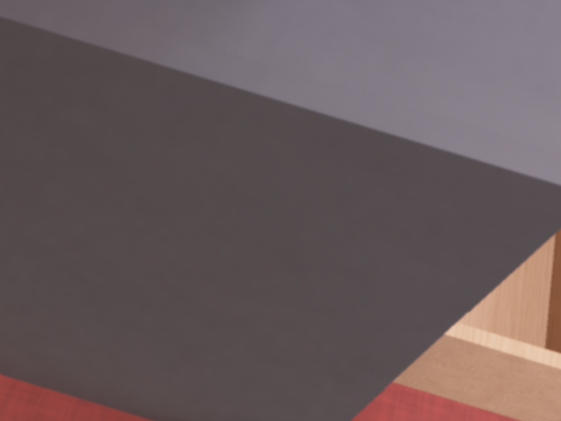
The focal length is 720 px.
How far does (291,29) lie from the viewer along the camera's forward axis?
0.709ft

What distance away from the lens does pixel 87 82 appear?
22.3cm

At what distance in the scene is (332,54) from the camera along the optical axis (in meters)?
0.214

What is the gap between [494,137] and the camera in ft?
0.678

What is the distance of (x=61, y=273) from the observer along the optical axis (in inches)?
15.55

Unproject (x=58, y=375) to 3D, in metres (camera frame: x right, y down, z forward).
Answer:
(-0.198, 0.147, 0.655)

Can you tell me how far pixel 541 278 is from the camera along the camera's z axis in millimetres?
509

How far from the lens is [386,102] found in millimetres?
208

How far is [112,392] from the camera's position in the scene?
2.152 feet

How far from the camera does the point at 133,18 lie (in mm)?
211
